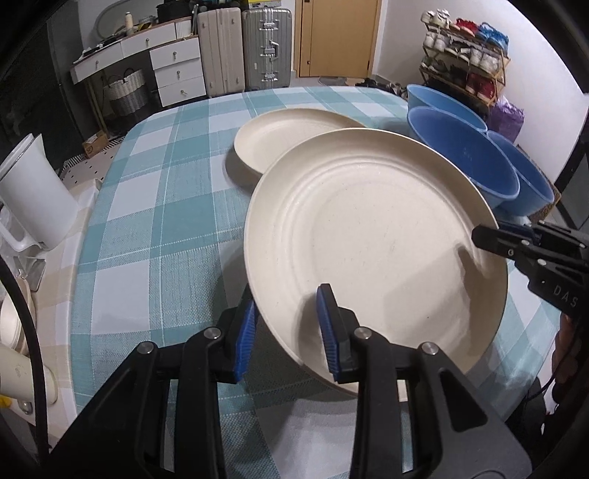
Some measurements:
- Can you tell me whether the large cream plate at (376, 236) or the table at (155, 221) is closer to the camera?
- the large cream plate
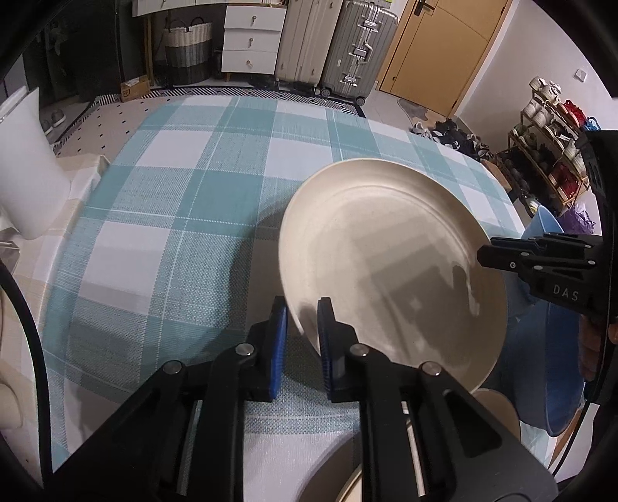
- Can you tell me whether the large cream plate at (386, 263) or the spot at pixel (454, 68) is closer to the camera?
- the large cream plate at (386, 263)
